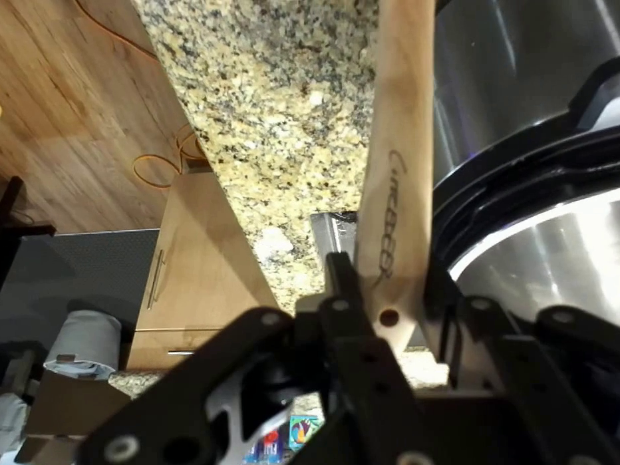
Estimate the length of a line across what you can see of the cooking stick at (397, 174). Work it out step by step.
Real span ≈ 2.1 cm
Opposite edges: (365, 172), (432, 178)
Span in pixels = sqrt((432 - 365)^2 + (178 - 172)^2) = 67 px
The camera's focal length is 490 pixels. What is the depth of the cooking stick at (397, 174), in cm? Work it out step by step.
Depth = focal length * real span / span in pixels = 490 * 2.1 / 67 = 15.4 cm
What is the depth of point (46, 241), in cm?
243.4
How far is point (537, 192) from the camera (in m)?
0.242
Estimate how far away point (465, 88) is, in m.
0.284
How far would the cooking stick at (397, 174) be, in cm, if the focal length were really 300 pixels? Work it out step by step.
Depth = focal length * real span / span in pixels = 300 * 2.1 / 67 = 9.4 cm
